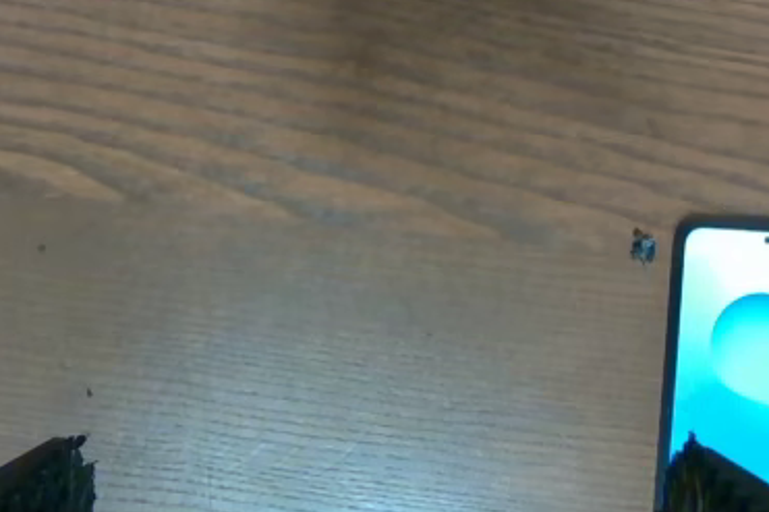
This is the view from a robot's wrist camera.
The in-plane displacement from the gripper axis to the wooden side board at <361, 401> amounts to 0.3 inches to the left and 4.5 inches down.
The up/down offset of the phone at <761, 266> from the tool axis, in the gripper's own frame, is 2.4 inches down.
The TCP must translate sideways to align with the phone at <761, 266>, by 6.3 inches to the right.
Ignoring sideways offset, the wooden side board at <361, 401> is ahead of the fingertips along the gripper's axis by 6.2 inches.
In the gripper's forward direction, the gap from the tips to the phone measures 7.1 inches.
